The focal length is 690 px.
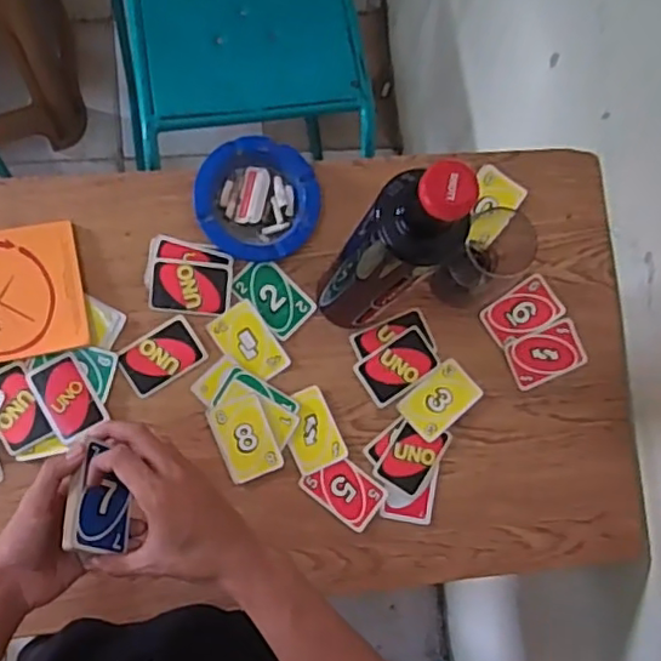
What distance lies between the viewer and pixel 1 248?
0.683m

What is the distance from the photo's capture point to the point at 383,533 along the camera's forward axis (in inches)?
28.19

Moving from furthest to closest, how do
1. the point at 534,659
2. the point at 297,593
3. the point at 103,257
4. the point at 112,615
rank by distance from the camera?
the point at 534,659, the point at 103,257, the point at 112,615, the point at 297,593

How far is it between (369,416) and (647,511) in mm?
319

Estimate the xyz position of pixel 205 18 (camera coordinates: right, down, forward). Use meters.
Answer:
(-0.189, -0.445, 1.075)

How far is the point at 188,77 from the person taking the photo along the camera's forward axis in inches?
41.01

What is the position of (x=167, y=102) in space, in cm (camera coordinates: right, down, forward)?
(-23.5, -31.5, 101.8)

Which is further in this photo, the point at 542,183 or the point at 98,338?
the point at 542,183

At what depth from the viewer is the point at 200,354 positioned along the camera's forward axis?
0.715 m

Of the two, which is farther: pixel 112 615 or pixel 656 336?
pixel 656 336

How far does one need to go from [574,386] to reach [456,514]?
0.193m

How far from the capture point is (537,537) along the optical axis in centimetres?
74.5

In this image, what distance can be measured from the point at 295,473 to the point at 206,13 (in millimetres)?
723

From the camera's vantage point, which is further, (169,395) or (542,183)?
(542,183)

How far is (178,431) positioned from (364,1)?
3.964 ft

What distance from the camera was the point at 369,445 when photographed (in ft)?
2.398

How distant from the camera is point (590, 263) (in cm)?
81.6

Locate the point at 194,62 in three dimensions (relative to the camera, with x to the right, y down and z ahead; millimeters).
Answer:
(-202, -378, 1052)

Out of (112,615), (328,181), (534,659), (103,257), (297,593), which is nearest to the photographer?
(297,593)

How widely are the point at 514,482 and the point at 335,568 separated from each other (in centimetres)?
21.6

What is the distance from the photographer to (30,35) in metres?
1.135

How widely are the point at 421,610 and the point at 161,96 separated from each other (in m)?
1.029

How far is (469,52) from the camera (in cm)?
114.2
